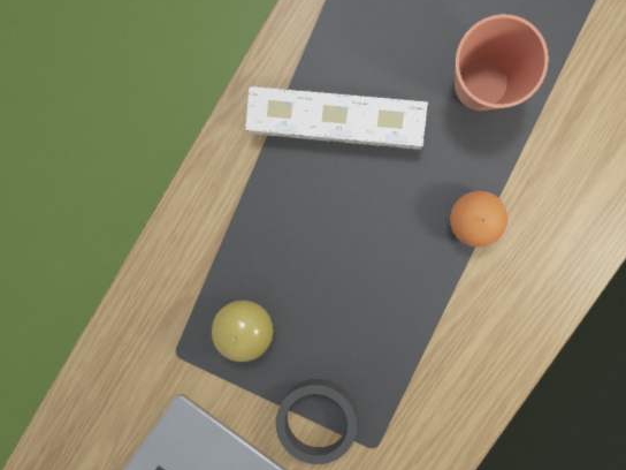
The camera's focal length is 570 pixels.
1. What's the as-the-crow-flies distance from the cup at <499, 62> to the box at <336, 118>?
19.6 centimeters.
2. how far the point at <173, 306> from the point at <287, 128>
26.4 centimeters.
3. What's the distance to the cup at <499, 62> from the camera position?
64.7 centimeters.
